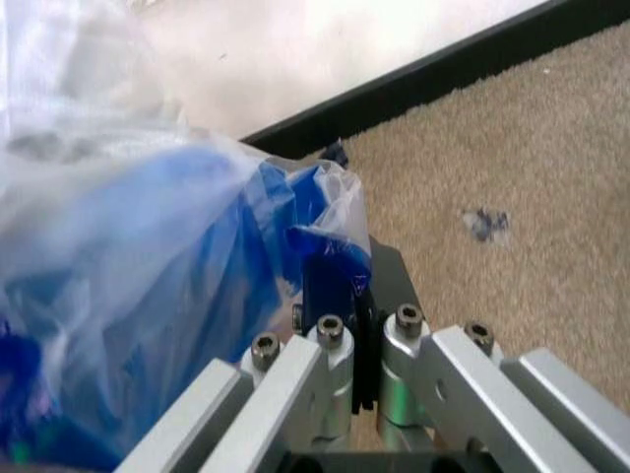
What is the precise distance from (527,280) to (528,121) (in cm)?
14.8

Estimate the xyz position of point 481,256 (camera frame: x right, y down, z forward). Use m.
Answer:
(0.159, 0.013, 0.298)

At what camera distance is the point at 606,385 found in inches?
8.90

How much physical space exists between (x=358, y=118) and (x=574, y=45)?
0.832 ft

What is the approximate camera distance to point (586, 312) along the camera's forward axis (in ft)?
0.817

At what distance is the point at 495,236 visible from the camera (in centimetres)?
30.2

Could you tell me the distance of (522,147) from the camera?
332mm

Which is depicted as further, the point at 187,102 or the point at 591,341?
the point at 187,102

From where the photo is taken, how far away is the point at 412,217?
1.125 feet

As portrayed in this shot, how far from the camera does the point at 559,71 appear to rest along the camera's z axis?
1.173 ft

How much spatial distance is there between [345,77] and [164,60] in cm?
20.4

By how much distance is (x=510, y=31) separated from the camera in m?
0.362

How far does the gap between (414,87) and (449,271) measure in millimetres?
185

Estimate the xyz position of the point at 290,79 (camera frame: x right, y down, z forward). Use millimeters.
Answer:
(-25, -141, 376)

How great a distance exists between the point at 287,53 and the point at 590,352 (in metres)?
0.344

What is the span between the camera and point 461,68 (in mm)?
383

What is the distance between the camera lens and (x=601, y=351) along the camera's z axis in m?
0.236

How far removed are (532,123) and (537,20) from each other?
96 millimetres

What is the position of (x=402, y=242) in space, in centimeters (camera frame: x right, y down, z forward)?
(9.4, 0.3, 33.6)

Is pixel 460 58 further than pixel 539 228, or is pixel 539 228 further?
pixel 460 58

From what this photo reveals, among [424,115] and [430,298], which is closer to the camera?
[430,298]
